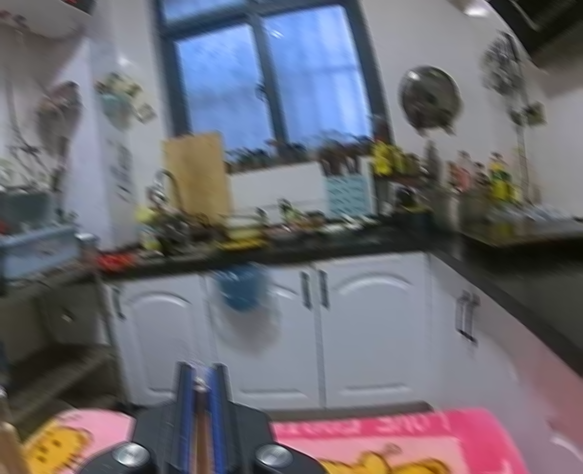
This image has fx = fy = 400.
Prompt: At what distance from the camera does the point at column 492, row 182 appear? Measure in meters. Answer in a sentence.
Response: Along the camera's viewing axis, the point at column 492, row 182 is 1.48 m out.

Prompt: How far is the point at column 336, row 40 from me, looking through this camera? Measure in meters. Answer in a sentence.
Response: The depth of the point at column 336, row 40 is 1.93 m.

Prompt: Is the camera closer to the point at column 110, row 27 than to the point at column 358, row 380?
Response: No.

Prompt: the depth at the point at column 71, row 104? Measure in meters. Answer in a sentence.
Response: From where the picture was taken, the point at column 71, row 104 is about 1.58 m away.

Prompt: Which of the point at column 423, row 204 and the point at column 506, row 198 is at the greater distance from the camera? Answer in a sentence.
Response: Between the point at column 423, row 204 and the point at column 506, row 198, the more distant from the lens is the point at column 423, row 204.

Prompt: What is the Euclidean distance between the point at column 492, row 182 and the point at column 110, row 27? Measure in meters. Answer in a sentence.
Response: The vector from the point at column 492, row 182 to the point at column 110, row 27 has a length of 2.07 m.

